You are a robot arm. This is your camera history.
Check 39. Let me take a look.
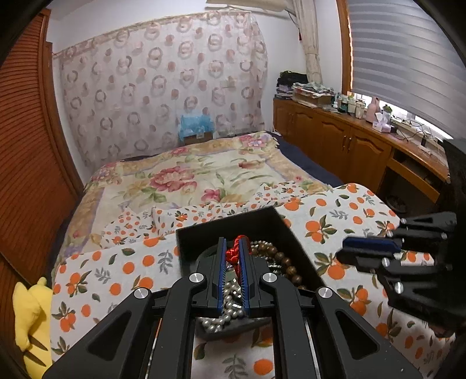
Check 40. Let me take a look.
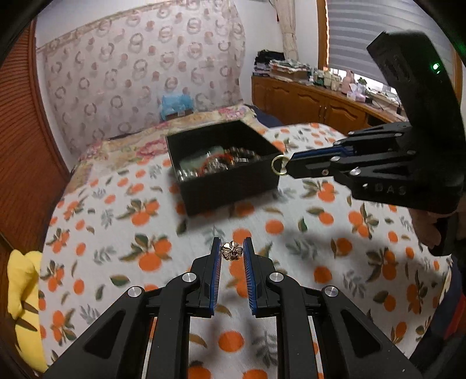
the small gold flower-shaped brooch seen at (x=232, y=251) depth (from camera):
0.12 m
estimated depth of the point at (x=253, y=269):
0.08 m
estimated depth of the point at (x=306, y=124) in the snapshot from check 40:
0.41 m
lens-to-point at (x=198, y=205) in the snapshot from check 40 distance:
0.20 m
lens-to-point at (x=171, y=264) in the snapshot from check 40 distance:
0.17 m
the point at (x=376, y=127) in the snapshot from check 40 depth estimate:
0.13 m
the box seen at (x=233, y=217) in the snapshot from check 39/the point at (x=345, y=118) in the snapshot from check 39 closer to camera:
the box seen at (x=233, y=217) in the snapshot from check 39
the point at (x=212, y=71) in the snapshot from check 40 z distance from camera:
1.65 m
